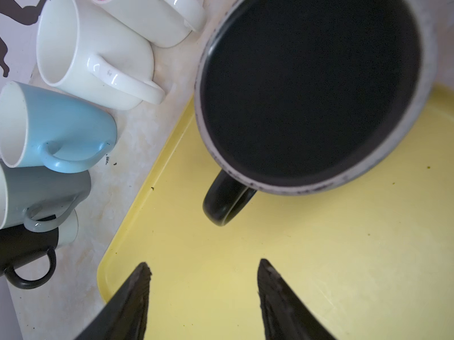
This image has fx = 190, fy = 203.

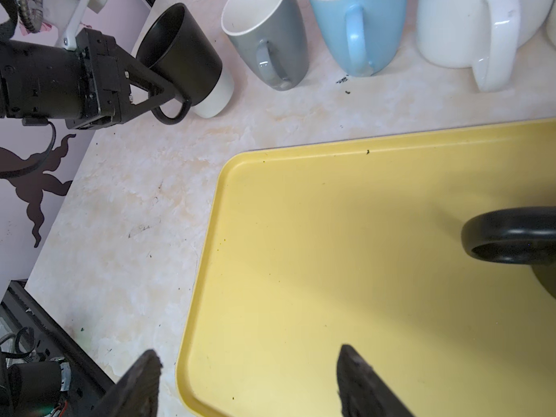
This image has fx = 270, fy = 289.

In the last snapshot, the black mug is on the left.
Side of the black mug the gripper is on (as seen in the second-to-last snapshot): left
